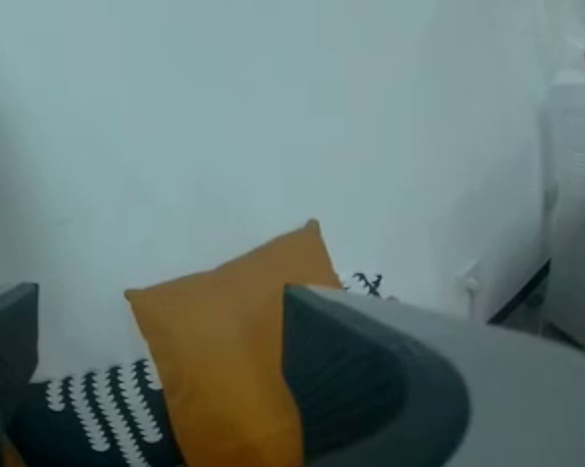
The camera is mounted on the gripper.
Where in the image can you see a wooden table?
I don't see any wooden table in this image.
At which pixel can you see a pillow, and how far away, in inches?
(236,372), 20 inches
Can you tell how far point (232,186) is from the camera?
21 inches
